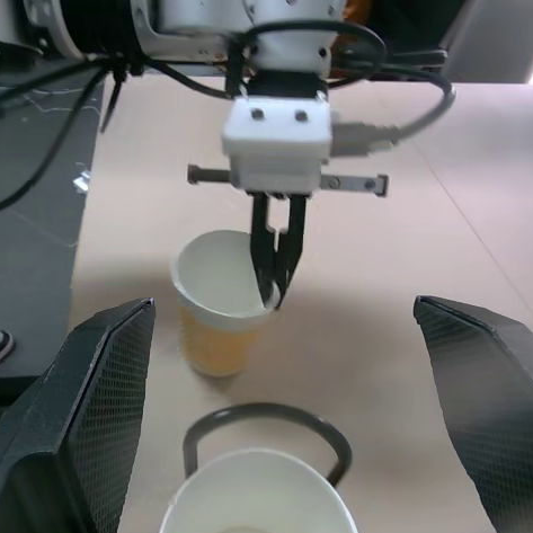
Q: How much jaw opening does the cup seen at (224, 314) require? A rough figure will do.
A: 6 centimetres
